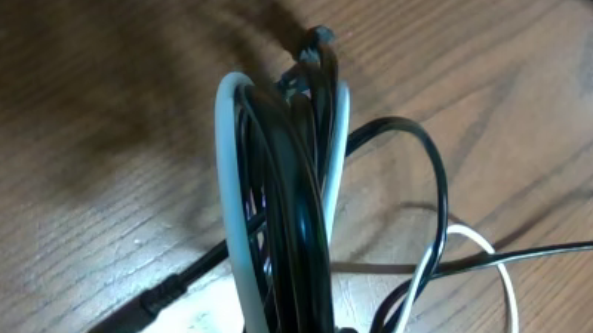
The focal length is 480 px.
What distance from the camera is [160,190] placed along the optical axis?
191mm

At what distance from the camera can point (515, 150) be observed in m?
0.251

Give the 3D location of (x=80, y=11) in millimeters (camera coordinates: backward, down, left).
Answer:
(-176, -56, 77)

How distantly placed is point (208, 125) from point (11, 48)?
0.238 ft

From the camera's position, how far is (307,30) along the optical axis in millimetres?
206

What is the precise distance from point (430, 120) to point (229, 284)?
0.398 ft

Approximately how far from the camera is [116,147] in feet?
0.604

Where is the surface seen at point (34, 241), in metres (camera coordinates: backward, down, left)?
(-0.177, 0.028, 0.096)

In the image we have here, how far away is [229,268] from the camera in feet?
0.669

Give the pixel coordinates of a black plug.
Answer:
(120, 327)

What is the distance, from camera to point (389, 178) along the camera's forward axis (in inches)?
8.91

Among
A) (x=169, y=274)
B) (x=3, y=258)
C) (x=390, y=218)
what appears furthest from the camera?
(x=390, y=218)

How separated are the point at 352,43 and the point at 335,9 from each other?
16 millimetres

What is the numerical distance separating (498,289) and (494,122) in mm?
91

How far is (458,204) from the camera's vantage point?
0.792 feet

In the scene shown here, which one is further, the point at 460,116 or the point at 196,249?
the point at 460,116

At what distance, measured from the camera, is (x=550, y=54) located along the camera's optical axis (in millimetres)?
253

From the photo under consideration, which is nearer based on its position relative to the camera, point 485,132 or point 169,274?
point 169,274
